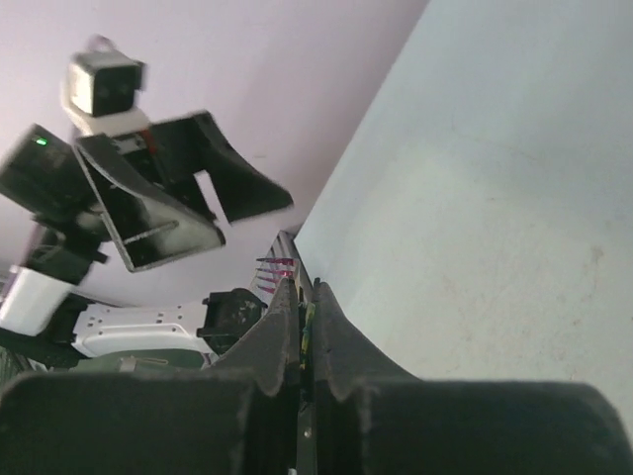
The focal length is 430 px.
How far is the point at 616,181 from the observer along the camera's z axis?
12.40 inches

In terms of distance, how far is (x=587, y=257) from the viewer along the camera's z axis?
0.314 m

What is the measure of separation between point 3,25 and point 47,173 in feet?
1.535

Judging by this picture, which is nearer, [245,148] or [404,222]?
[404,222]

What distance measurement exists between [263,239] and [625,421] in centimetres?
72.2

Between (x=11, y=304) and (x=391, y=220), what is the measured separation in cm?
47.3

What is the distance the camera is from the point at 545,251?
346mm

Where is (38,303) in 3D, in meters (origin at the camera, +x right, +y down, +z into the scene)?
(-0.329, 0.078, 0.496)

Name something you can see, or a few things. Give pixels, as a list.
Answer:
- tines (277, 268)

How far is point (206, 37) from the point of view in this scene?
0.698 metres

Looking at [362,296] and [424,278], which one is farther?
[362,296]

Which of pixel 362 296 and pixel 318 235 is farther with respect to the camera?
pixel 318 235

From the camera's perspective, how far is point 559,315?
0.318 m

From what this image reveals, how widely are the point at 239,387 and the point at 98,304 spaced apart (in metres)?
0.652

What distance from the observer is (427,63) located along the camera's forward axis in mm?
614

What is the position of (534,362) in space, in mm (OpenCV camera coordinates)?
(164, 94, 321)

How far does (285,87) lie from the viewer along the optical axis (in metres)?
0.764

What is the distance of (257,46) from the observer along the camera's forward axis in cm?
72.2
